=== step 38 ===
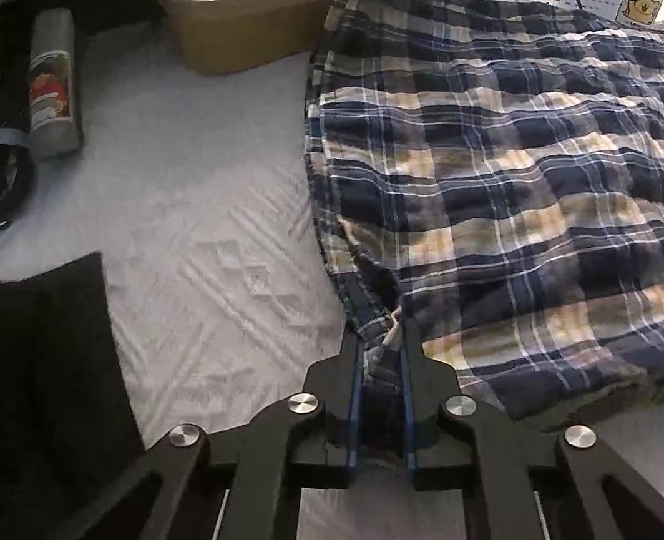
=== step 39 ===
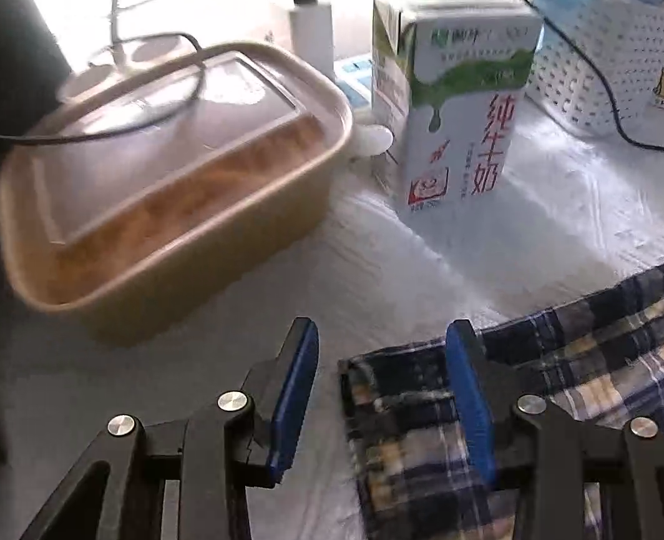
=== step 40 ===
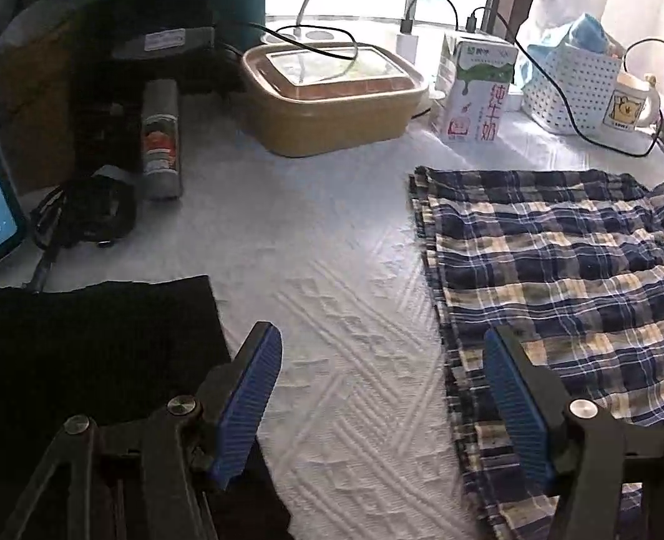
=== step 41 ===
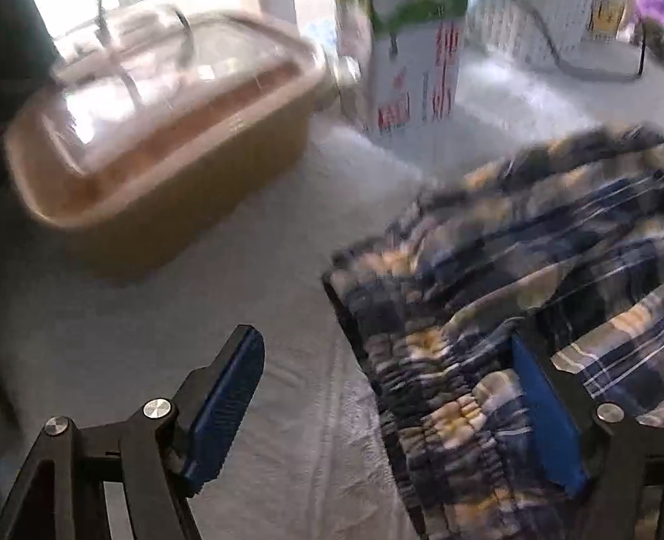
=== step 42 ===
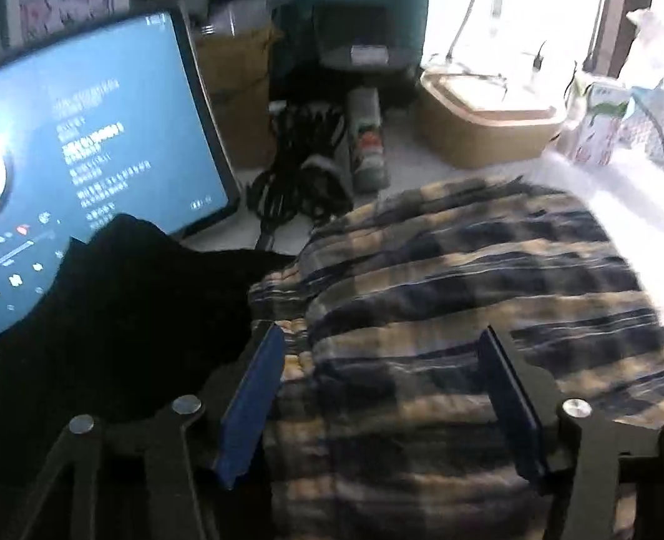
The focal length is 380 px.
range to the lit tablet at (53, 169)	196 mm.
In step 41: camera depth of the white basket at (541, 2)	205 mm.
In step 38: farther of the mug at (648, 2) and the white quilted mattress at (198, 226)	The mug.
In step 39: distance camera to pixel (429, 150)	166 mm.
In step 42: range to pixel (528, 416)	69 mm.
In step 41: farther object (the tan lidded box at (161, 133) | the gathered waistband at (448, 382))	The tan lidded box.
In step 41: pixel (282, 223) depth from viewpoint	190 mm.
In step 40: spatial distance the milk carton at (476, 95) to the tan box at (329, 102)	151 mm.
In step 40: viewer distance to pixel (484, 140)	356 mm.
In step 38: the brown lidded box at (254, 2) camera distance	173 mm.
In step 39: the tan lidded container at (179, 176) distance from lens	134 mm.
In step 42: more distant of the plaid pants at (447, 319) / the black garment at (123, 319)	The black garment.
